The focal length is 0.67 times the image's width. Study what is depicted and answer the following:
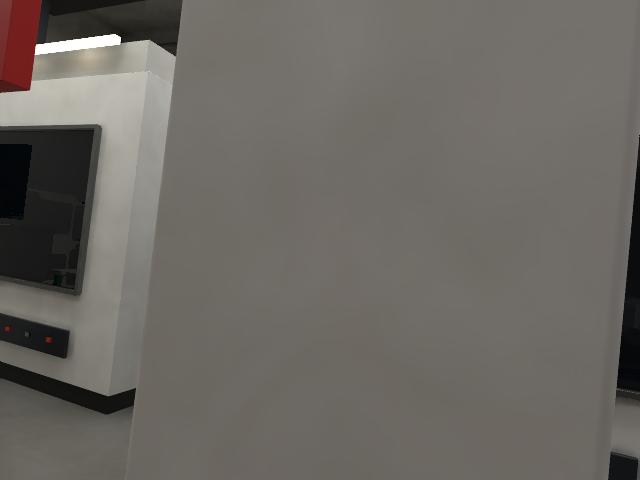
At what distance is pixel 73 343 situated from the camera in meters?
3.071

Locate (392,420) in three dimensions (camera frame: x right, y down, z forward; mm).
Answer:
(91, 226, 548)

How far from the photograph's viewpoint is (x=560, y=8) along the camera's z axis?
1.655ft

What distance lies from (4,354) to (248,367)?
3.642 meters

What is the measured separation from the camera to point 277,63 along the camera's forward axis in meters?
0.651

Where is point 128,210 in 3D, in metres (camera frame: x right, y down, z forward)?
(-1.292, -0.199, 2.950)

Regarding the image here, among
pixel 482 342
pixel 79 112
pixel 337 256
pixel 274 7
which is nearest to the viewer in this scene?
pixel 482 342

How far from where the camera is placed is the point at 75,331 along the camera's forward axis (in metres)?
3.071

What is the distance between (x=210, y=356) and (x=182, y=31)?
0.532m

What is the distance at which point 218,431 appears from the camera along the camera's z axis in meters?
0.648

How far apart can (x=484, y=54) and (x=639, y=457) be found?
2182 millimetres

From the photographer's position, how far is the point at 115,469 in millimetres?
2309

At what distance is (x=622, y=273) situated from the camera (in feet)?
1.537

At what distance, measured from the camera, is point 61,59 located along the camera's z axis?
3406 mm

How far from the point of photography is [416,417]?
21.14 inches

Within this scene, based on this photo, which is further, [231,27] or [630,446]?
[630,446]

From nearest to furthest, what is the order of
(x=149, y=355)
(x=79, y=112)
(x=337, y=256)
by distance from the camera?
1. (x=337, y=256)
2. (x=149, y=355)
3. (x=79, y=112)

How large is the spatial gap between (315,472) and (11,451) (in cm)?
258.6

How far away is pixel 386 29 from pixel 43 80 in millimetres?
3717

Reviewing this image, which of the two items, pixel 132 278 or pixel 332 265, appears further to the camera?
pixel 132 278

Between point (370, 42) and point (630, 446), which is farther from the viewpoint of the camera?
point (630, 446)

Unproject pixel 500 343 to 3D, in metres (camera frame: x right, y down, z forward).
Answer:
(0.209, 0.120, 0.505)

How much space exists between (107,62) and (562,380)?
11.752 ft
